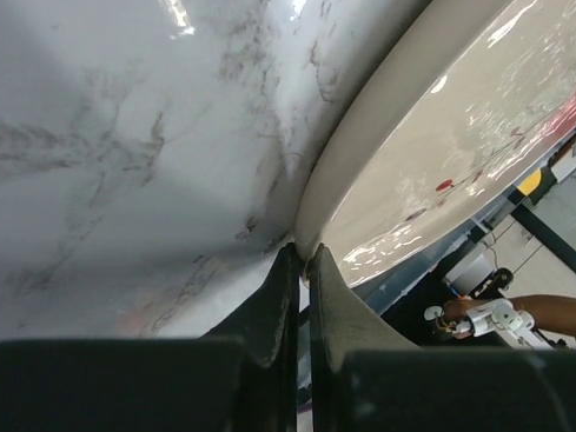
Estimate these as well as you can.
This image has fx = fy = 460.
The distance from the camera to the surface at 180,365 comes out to 3.3 cm.
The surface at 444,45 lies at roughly 8.2 cm from the camera.
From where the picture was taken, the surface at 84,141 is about 6.1 cm away.
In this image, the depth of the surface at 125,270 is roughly 9.4 cm.
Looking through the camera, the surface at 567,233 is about 328.2 cm away.
